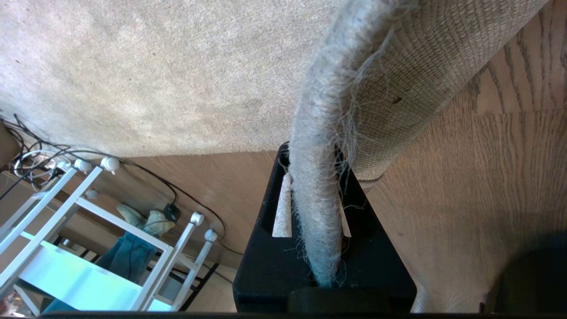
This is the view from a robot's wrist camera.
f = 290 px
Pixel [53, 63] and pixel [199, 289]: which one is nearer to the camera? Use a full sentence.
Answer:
Out of pixel [53, 63] and pixel [199, 289], closest to the camera is pixel [53, 63].
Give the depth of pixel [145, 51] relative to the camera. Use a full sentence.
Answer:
Pixel [145, 51] lies at roughly 16.4 inches from the camera.
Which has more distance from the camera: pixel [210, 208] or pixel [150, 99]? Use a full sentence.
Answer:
Comparing pixel [210, 208] and pixel [150, 99], the more distant object is pixel [210, 208].
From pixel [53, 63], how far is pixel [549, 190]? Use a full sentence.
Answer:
Taking depth into account, pixel [53, 63] and pixel [549, 190] are 32.4 inches apart.
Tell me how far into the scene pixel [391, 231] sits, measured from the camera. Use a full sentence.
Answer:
Pixel [391, 231] sits 24.1 inches from the camera.
